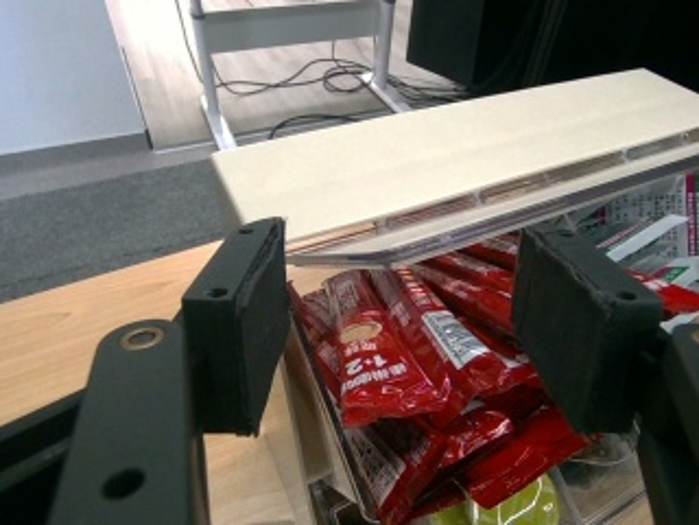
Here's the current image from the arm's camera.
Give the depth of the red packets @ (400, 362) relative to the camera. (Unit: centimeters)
That's 14.2cm.
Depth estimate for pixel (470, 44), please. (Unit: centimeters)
That's 173.5cm.
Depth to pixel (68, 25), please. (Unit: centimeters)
I'd estimate 143.8cm.
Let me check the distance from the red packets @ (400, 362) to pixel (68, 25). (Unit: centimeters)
171.9cm or so.
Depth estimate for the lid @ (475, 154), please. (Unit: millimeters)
201mm or so.
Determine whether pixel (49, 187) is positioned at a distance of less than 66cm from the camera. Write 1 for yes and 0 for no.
0
